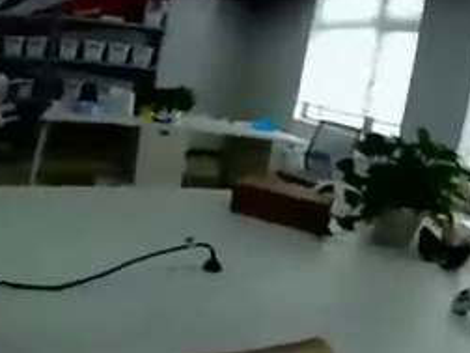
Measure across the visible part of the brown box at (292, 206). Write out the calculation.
Physical span ≈ 30.5 cm
Edges: (234, 190), (329, 216)
Apparent span = √((329 - 234)² + (216 - 190)²) = 98 px
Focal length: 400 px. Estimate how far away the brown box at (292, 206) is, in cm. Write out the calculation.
Depth = focal length × physical span / apparent span = 400 × 30.5 / 98 = 124.5 cm
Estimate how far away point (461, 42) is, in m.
2.855
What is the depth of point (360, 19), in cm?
397.2
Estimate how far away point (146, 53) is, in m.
4.280
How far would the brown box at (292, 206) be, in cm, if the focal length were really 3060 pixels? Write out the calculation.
Depth = focal length × physical span / apparent span = 3060 × 30.5 / 98 = 952.3 cm
